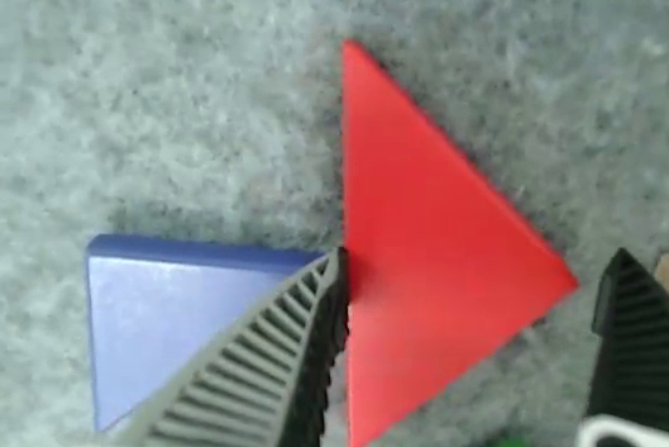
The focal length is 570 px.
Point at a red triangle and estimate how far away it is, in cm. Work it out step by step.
Position in the image: (450, 272)
Edge pixels: (346, 246), (545, 242)
Size in pixels = sqrt((545 - 346)**2 + (246 - 242)**2) = 199 px
Actual size ~ 4.4 cm
Depth = focal length * actual size / size in pixels = 570 * 4.4 / 199 = 12.6 cm
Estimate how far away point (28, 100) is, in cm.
12.7
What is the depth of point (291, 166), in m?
0.13
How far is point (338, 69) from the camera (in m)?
0.12
